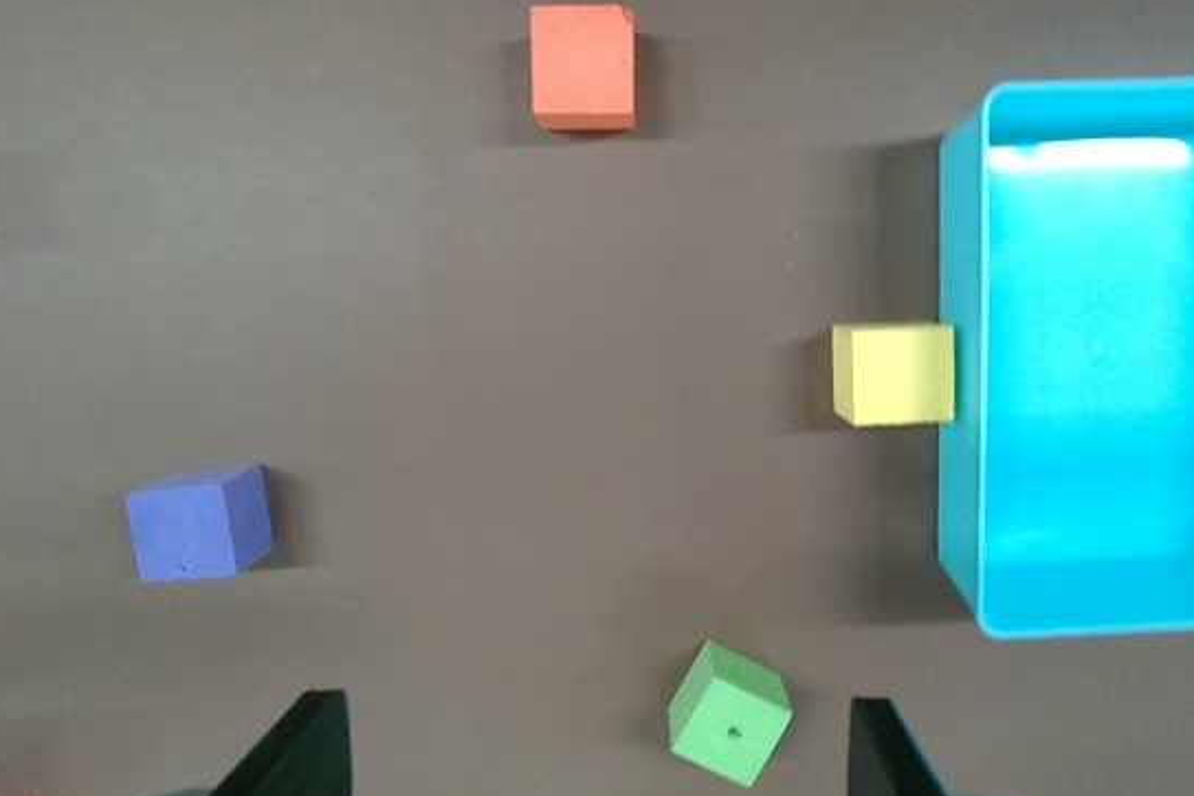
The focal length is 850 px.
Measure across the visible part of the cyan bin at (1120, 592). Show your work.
Physical span ≈ 32.1 cm
Edges: (1148, 80), (1148, 632)
Apparent span = 632 - 80 = 552 px
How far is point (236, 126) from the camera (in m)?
0.56
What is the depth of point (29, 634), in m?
0.60
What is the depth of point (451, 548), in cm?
60.0
